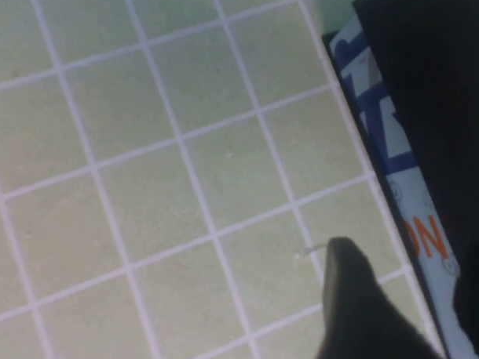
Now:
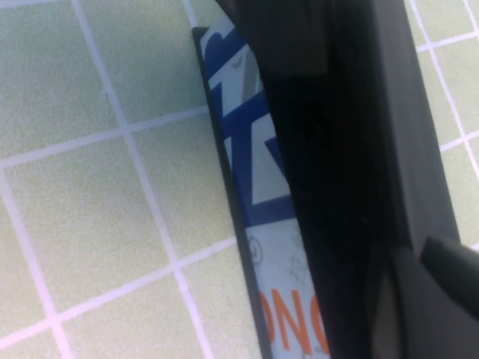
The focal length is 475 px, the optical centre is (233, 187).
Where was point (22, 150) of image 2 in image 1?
[270, 100]
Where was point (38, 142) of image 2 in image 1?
[279, 94]
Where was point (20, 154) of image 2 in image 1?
[269, 102]
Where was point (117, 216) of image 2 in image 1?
[328, 142]
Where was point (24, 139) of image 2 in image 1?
[271, 93]
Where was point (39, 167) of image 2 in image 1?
[281, 110]
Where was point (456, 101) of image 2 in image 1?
out of view
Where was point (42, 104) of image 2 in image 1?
[280, 70]
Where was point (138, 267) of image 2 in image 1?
[343, 175]
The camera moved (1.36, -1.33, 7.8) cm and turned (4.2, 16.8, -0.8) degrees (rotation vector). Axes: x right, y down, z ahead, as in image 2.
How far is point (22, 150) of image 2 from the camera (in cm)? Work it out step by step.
Same point in image 1: (270, 100)
Lens distortion: small
With the camera's turn undone = (270, 100) rotated by (-4.2, -16.8, 0.8) degrees = (130, 134)
Shift in x = 130 - 22 = 108 px
Pixels from centre = 130 - 233 = -103 px
Depth = (focal length * move right - pixels from centre * move ahead) / shift = (475 * 1.36 - (-103) * 7.8) / 108 = (646 - (-803.4)) / 108 = 1449.4 / 108 = 13.4 cm
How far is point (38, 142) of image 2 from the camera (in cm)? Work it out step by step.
Same point in image 1: (279, 94)
Lens distortion: small
With the camera's turn undone = (279, 94) rotated by (-4.2, -16.8, 0.8) degrees = (140, 129)
Shift in x = 140 - 38 = 102 px
Pixels from centre = 140 - 233 = -93 px
Depth = (focal length * move right - pixels from centre * move ahead) / shift = (475 * 1.36 - (-93) * 7.8) / 102 = (646 - (-725.4)) / 102 = 1371.4 / 102 = 13.4 cm
